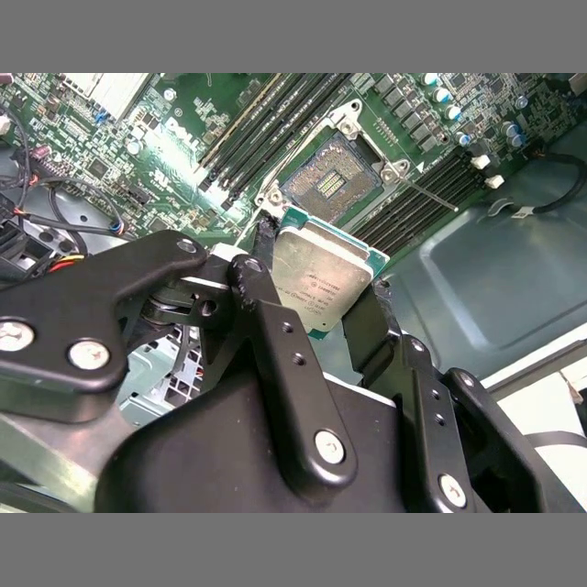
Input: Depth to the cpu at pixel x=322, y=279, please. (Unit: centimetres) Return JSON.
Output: {"value_cm": 14.8}
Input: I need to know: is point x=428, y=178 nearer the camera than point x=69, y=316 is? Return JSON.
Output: {"value": false}
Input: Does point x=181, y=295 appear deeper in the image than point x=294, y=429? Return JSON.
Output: {"value": true}
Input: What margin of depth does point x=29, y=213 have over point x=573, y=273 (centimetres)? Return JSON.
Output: {"value_cm": 7.0}
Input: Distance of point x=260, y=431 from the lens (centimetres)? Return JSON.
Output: {"value_cm": 6.7}
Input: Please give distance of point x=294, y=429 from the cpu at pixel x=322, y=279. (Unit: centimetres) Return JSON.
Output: {"value_cm": 9.0}
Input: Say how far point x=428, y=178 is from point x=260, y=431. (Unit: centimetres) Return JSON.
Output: {"value_cm": 25.5}
